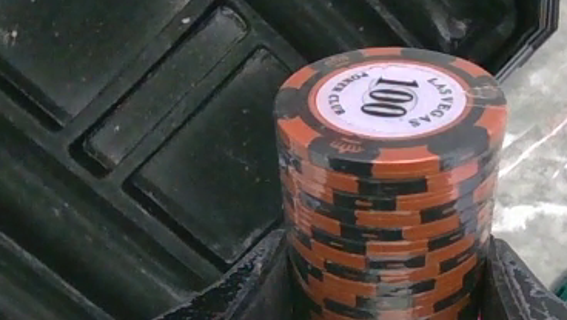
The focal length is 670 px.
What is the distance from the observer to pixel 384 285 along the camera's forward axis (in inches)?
4.38

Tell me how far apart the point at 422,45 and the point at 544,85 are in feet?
0.265

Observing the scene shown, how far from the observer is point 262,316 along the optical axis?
97 millimetres

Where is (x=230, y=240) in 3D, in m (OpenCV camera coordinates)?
(-0.025, 0.041, 0.347)

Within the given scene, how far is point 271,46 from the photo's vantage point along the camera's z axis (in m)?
0.324

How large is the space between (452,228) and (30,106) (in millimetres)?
265

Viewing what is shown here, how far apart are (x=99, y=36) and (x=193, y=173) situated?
0.077m

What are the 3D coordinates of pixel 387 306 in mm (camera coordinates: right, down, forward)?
(18, 26, 114)

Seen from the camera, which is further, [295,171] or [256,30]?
[256,30]

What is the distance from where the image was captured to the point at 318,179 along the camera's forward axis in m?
0.104

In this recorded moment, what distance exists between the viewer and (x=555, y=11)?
0.296m

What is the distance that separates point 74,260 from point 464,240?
26.5cm

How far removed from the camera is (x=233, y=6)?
1.057 ft

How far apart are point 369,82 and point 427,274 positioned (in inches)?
1.37

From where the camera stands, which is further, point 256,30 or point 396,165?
point 256,30

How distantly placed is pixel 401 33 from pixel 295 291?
0.772 feet

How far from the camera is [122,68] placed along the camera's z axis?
0.333m

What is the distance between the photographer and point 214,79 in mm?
329

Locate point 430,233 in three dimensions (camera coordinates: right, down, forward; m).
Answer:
(0.024, 0.012, 0.104)

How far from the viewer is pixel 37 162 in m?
0.336
